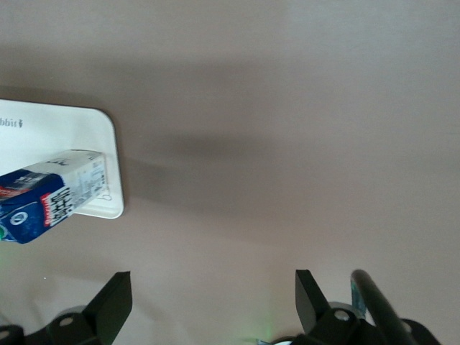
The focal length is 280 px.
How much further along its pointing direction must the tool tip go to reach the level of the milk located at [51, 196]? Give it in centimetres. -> about 21.9 cm
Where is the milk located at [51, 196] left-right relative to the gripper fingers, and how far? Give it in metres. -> left: 0.235 m
